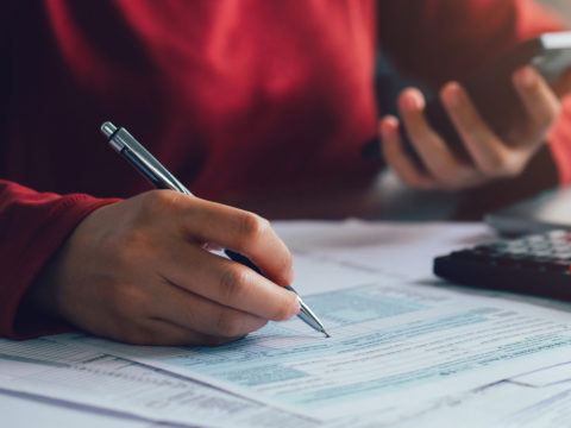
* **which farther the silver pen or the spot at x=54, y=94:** spot at x=54, y=94
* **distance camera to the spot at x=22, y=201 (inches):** 25.3
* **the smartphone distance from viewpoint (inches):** 34.8
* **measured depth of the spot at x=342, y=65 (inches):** 41.6
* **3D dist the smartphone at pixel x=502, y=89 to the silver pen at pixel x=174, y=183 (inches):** 12.4
